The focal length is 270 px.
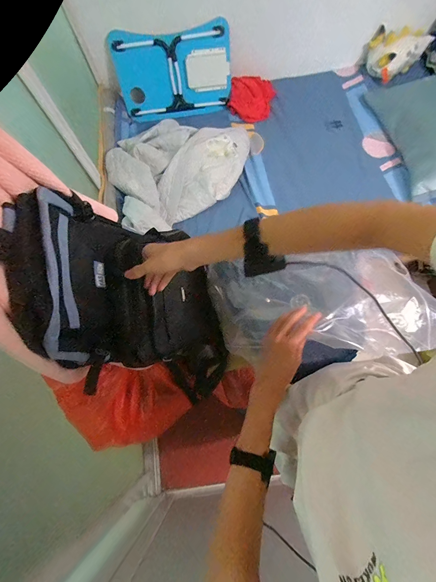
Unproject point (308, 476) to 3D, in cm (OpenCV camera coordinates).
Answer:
(10.4, 21.3, 31.2)

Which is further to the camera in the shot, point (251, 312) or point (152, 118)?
point (152, 118)

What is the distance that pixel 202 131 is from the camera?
4.149 ft

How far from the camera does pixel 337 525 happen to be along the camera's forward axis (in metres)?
0.259

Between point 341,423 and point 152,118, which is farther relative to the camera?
point 152,118

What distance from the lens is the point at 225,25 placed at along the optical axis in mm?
1367

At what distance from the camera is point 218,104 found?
5.163ft

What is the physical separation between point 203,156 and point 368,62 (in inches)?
46.58

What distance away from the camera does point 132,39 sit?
4.352 feet

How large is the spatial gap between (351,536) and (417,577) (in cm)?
7.4

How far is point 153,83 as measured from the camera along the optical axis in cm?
146.3

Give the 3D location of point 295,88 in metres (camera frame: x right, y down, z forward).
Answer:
(0.446, -1.168, 1.573)

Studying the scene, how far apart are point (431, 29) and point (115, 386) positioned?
2.283m

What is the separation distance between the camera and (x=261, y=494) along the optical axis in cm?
39.4

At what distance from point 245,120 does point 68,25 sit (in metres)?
0.950

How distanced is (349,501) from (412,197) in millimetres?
1495

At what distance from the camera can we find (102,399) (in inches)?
27.46

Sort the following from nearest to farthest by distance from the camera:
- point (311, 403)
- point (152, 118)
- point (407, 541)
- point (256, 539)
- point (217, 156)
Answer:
point (407, 541) → point (256, 539) → point (311, 403) → point (217, 156) → point (152, 118)

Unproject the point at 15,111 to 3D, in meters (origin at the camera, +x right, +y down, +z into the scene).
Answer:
(-0.620, -0.547, 0.831)

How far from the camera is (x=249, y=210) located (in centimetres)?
134.0

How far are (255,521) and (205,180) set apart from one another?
125.6 cm

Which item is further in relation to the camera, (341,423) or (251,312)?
(251,312)

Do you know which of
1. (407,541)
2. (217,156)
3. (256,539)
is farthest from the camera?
(217,156)
